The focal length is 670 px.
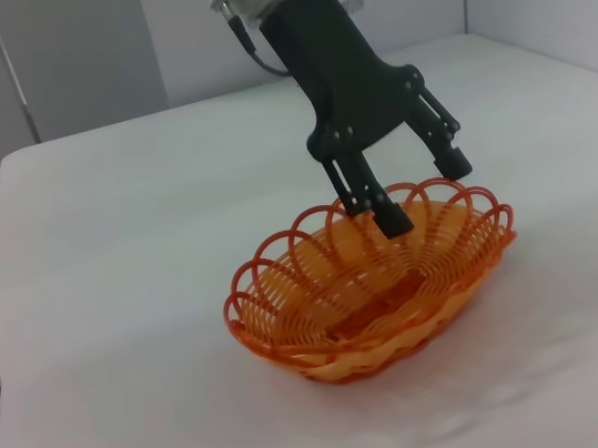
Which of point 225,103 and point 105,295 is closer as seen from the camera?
point 105,295

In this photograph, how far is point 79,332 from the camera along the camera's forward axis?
0.403 metres

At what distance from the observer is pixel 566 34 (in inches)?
26.66

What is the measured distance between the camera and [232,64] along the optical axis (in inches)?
31.44

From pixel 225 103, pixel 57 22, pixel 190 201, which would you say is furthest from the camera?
pixel 57 22

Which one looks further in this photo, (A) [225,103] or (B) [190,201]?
(A) [225,103]

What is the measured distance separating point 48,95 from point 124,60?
136 mm

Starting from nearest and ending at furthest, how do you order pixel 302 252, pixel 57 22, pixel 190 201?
pixel 302 252
pixel 190 201
pixel 57 22

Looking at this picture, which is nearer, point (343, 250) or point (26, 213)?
point (343, 250)

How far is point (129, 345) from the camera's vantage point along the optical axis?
0.382 m

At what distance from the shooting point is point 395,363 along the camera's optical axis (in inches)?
13.00

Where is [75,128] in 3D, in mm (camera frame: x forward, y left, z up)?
(1084, 357, 154)

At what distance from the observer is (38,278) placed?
471 millimetres

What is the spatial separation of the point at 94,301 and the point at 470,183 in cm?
27.0

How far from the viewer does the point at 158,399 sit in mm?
338

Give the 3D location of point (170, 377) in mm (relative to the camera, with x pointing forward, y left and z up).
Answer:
(351, 66, -79)

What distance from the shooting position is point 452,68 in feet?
2.387

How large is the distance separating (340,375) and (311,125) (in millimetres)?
368

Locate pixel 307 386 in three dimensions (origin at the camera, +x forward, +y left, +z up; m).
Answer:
(0.327, -0.004, -0.079)

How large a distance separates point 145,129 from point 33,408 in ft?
1.396

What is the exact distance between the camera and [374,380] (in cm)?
32.2

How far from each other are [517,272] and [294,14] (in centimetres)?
18.8
